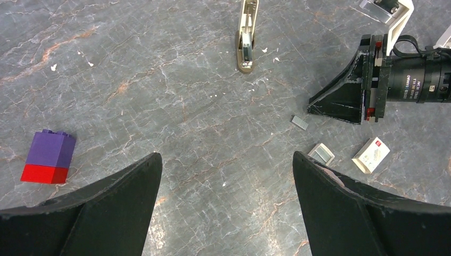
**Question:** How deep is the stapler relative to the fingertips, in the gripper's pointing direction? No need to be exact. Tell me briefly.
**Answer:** Close to 250 millimetres.

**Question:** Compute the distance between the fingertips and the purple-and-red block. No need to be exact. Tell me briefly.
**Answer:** Looks like 237 millimetres.

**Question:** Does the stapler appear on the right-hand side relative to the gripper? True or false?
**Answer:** True

